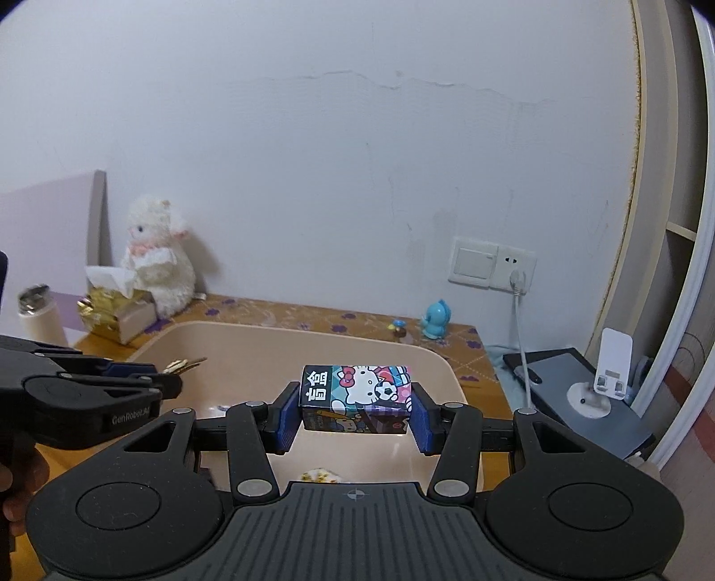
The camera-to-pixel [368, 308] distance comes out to 67.4 centimeters.
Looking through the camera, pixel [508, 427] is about 8.6 centimeters away.
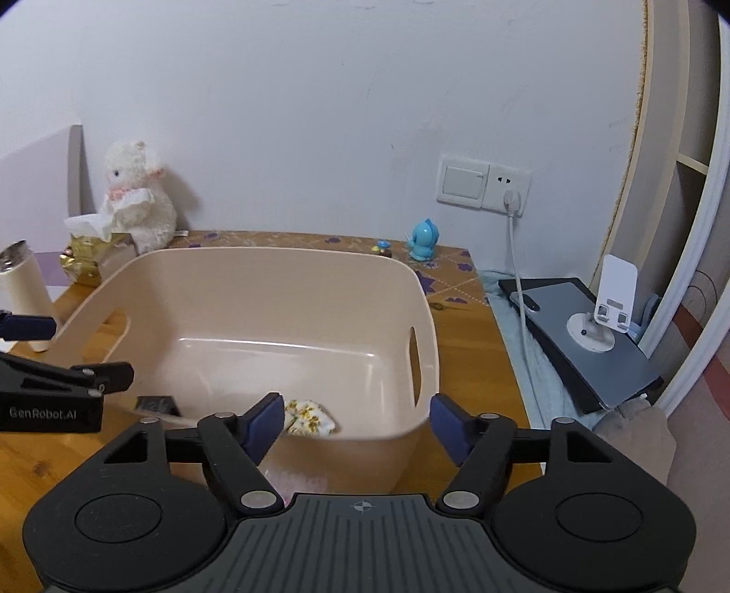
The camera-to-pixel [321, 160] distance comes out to 57.9 centimeters.
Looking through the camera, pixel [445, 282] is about 53.4 centimeters away.
